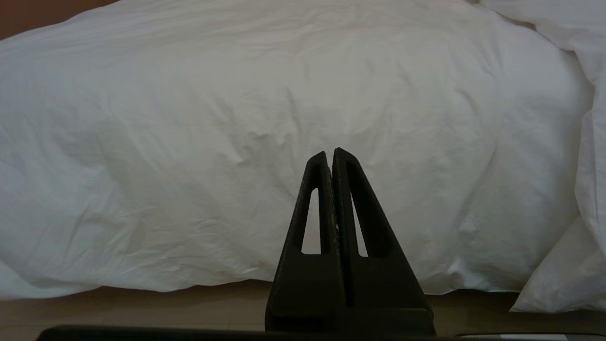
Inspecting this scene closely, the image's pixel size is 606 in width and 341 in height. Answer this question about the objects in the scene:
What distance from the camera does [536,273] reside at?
0.461m

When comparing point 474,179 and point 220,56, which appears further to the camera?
point 220,56

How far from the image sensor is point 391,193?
1.563ft

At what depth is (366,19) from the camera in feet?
2.237

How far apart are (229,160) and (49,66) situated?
0.360 m

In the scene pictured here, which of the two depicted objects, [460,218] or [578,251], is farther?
[460,218]

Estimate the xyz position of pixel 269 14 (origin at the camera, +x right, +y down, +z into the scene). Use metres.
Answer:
(-0.080, -0.383, 0.737)

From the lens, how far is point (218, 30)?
2.089 ft

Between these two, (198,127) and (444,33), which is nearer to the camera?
(198,127)

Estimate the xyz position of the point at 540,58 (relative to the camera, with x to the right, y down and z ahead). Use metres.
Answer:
(0.356, -0.175, 0.459)

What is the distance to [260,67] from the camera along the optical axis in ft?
1.643

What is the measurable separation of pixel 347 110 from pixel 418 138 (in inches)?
4.48

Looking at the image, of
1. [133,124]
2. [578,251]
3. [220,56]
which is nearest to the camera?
[578,251]

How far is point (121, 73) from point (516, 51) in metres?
0.622

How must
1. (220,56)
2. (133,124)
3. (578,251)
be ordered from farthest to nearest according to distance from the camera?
(220,56) → (133,124) → (578,251)

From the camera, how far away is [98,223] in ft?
1.725

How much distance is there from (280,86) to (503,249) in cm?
45.0

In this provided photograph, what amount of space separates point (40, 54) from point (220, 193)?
1.425 feet

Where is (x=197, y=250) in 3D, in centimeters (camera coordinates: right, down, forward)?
(-18.0, 12.9, 52.4)

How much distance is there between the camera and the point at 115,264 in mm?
554

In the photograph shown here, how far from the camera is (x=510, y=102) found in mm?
447

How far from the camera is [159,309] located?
0.629 m

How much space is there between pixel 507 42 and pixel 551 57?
6.4 centimetres
